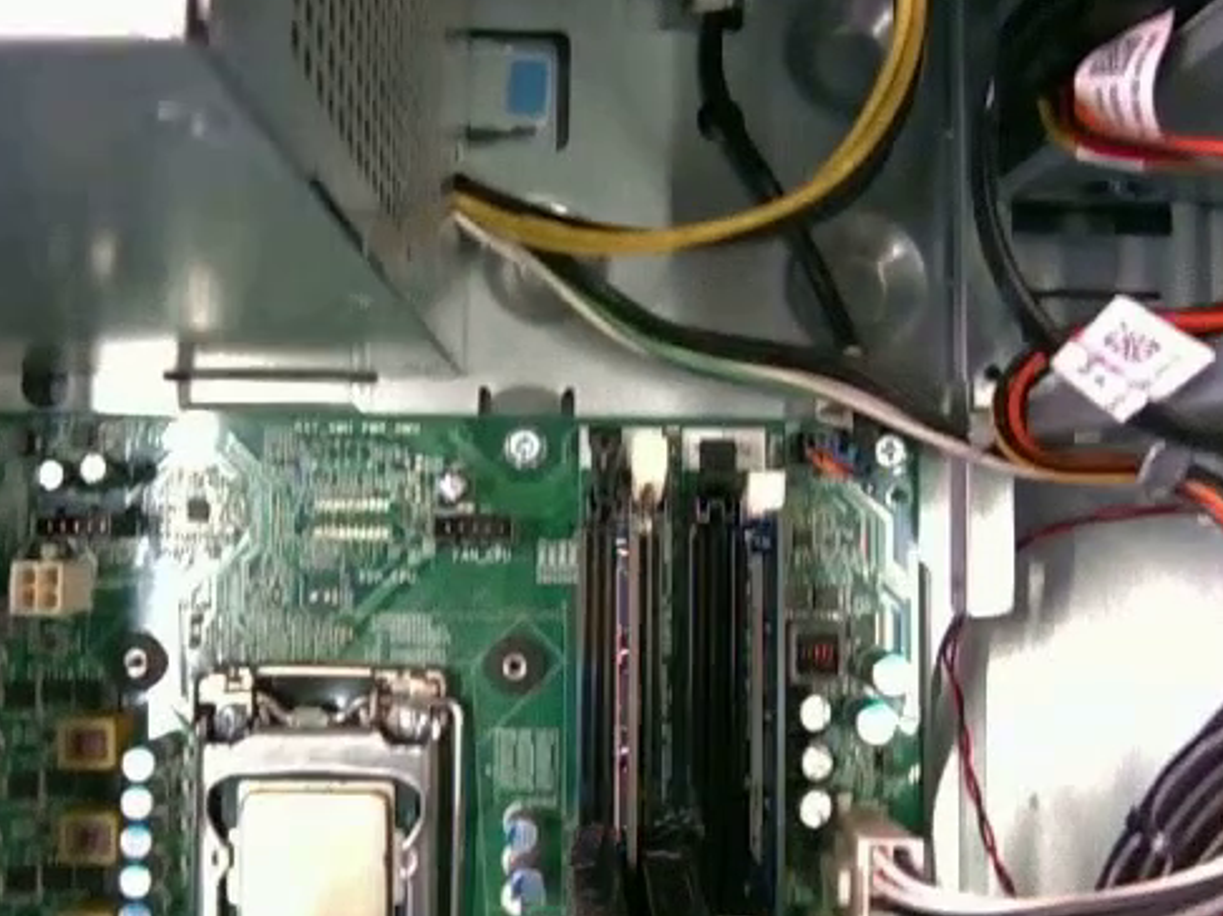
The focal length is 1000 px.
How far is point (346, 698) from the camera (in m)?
0.196
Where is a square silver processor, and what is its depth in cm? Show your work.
Location: (310, 841)
Edges: (232, 868), (391, 868)
Size in the image = 391 − 232 = 159 px
Physical size ≈ 3.1 cm
Depth = focal length × physical size / size in the image = 1000 × 3.1 / 159 = 19.5 cm
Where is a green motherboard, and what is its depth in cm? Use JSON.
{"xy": [109, 670], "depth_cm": 19.7}
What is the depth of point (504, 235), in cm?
18.7
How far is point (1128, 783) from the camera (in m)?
0.214
